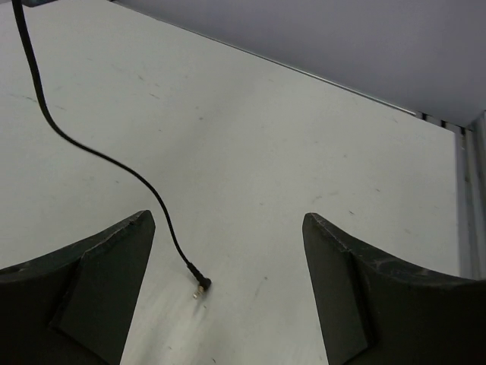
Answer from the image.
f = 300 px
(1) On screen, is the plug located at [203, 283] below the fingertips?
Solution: yes
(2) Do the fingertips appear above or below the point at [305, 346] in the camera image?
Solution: above
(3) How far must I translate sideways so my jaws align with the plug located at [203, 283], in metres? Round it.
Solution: left by 0.02 metres
